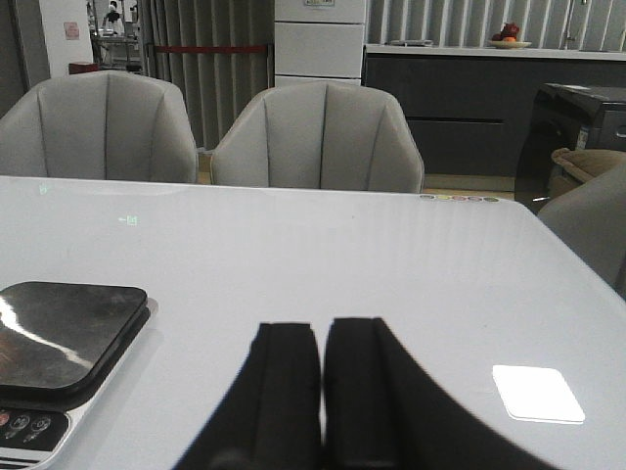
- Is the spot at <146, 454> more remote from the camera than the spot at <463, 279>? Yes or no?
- no
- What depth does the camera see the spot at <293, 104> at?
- 45.2 inches, roughly.
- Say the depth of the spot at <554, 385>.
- Depth: 16.1 inches.
